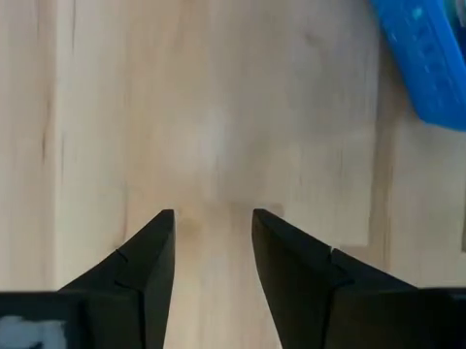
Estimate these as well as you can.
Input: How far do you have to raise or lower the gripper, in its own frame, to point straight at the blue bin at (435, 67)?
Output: 2.0 in up
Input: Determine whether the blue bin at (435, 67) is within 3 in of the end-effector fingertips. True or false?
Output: false
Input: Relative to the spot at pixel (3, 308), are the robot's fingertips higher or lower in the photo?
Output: higher
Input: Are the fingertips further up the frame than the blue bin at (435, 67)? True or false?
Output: false
